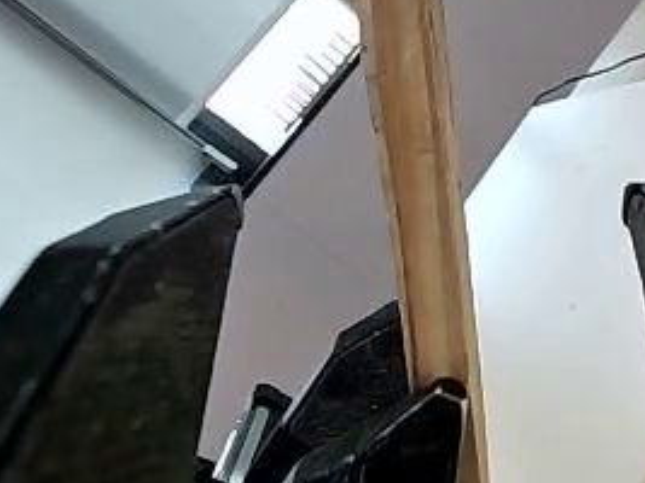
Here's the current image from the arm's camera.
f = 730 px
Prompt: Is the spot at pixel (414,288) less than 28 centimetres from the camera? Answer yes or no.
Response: yes

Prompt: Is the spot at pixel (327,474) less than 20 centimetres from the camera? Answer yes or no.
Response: yes

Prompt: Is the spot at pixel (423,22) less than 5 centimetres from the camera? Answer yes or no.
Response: no

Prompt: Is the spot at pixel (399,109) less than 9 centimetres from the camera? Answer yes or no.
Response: no

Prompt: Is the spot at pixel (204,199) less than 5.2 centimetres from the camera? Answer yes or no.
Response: no

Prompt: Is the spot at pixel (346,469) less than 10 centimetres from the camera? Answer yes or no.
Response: no

